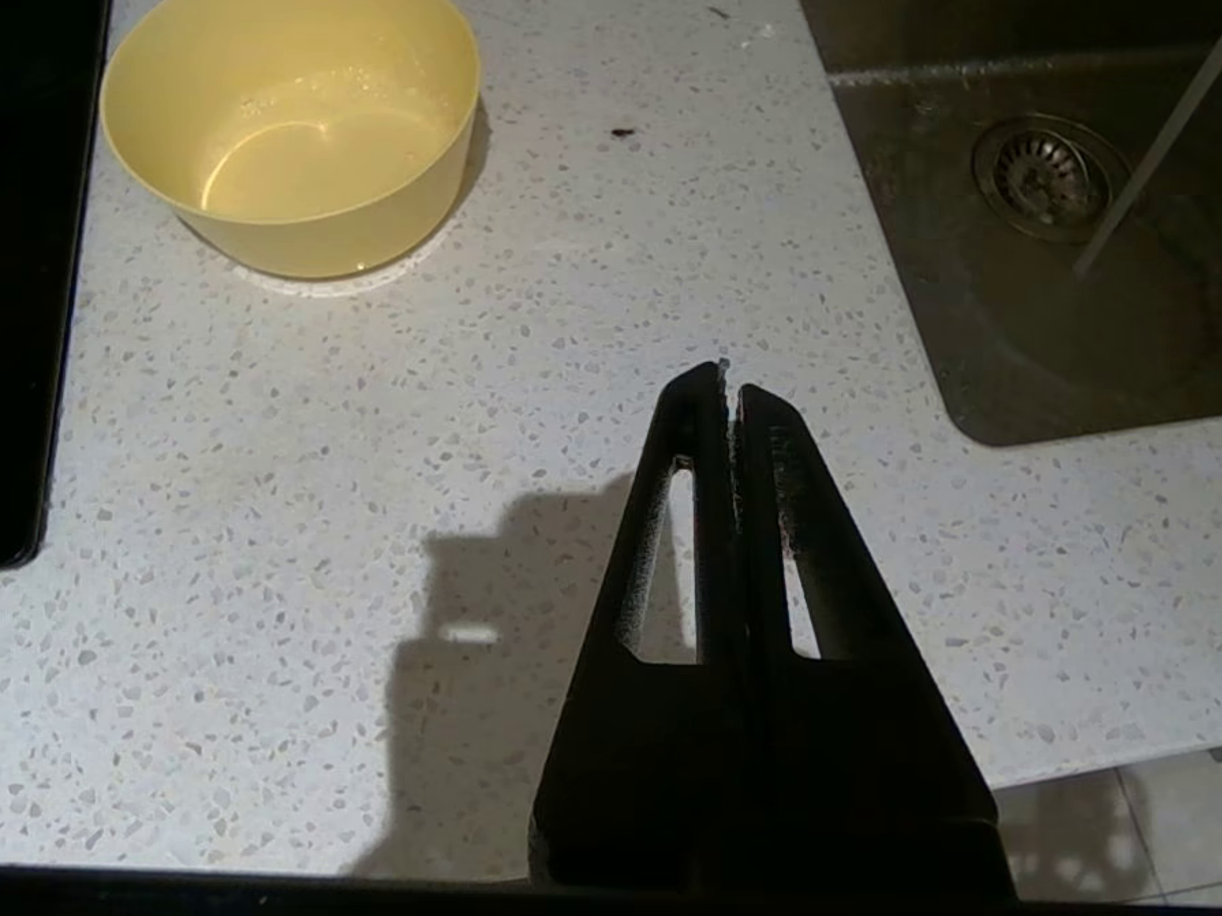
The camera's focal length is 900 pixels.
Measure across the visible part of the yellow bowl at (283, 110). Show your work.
Actual size: about 12.3 cm
Endpoints: (107, 79), (470, 143)
Apparent size = sqrt((470 - 107)^2 + (143 - 79)^2) = 369 px
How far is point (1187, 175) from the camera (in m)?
0.640
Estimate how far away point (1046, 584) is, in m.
0.286
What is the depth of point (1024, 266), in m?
0.602
